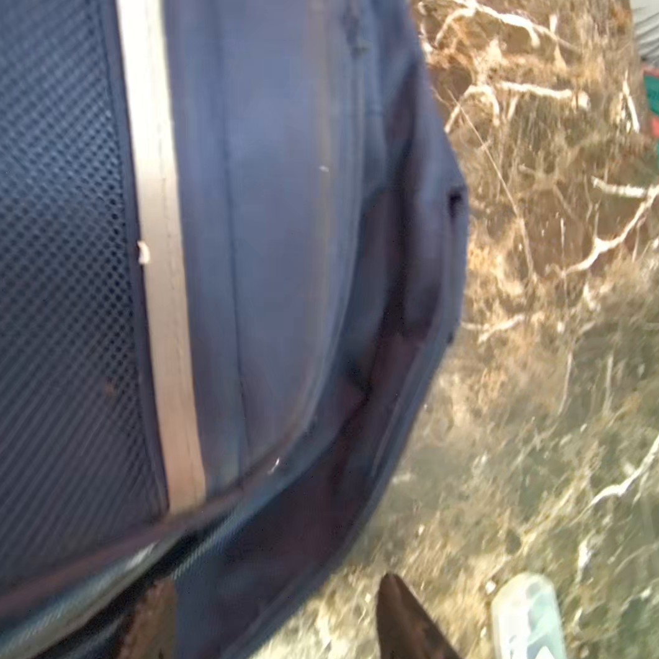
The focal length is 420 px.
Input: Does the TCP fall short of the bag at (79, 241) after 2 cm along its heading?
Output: yep
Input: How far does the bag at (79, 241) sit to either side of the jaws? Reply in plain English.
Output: Taken left-right from the claw, the bag at (79, 241) is located 4.3 cm to the left.
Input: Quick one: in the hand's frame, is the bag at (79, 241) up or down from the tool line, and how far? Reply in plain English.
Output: In the gripper frame, the bag at (79, 241)'s up/down displacement from the approach line is 6.8 cm up.
